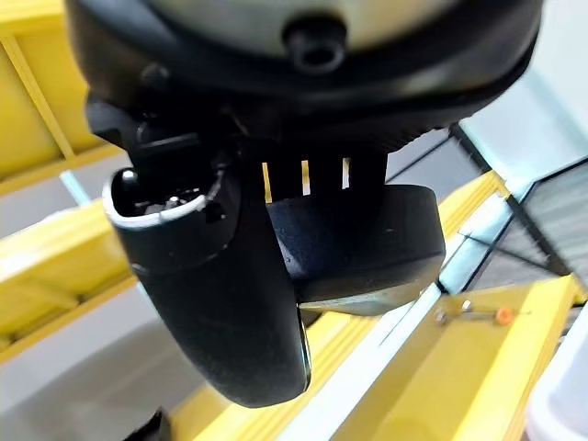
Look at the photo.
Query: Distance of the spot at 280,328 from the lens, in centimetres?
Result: approximately 6.6 centimetres
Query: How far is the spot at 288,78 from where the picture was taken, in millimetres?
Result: approximately 48 millimetres
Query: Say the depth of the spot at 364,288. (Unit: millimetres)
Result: approximately 87 millimetres
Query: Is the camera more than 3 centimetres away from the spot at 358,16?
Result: yes
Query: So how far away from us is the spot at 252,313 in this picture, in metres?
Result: approximately 0.062 metres
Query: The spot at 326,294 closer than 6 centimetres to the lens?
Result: no
